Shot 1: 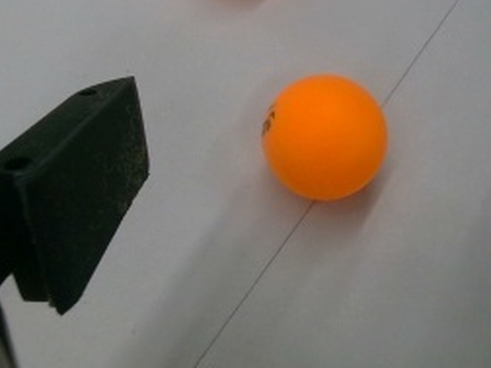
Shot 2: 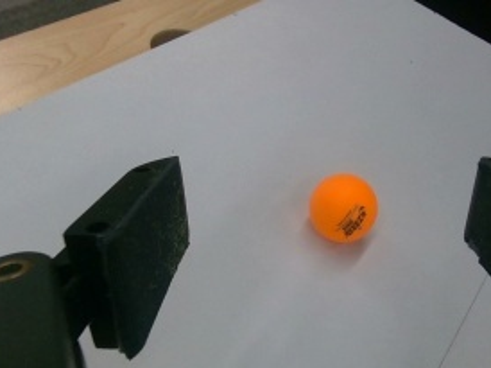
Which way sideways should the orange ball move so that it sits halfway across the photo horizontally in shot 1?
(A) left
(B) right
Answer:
A
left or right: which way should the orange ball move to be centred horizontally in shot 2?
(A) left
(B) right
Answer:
A
